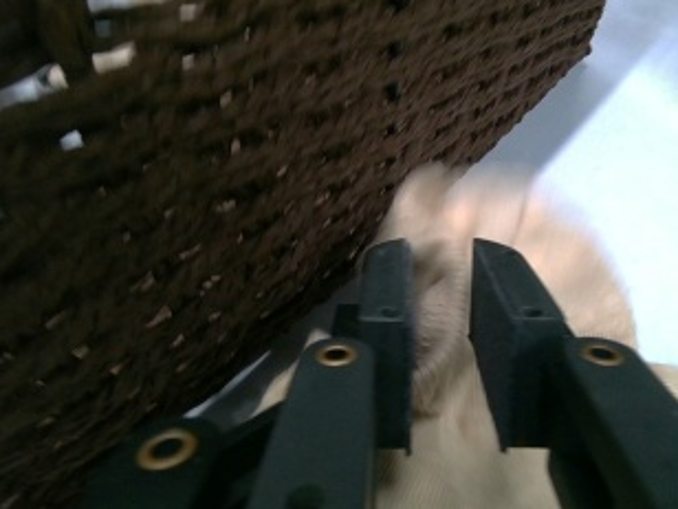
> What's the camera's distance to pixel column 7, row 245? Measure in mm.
77 millimetres or so.
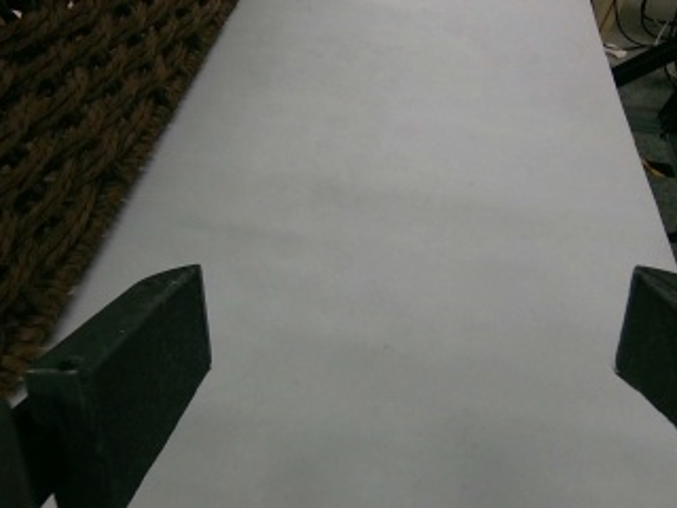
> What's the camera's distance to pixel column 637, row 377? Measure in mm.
82 millimetres or so.
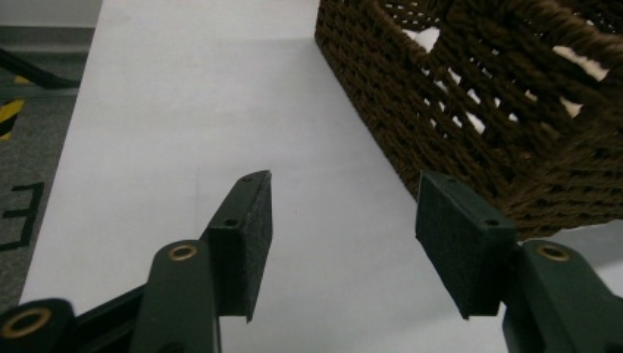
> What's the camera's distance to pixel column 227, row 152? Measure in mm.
224 millimetres or so.
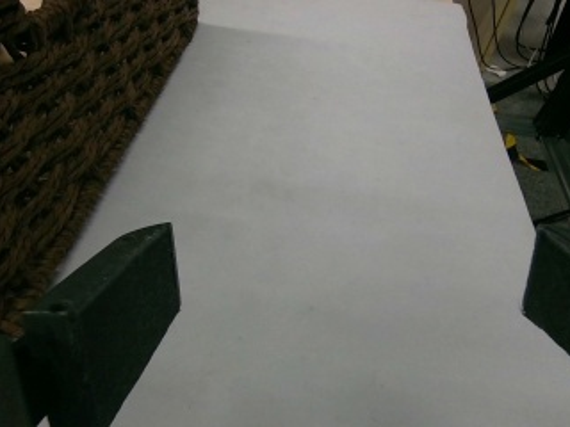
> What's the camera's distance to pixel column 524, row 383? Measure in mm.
148 millimetres or so.
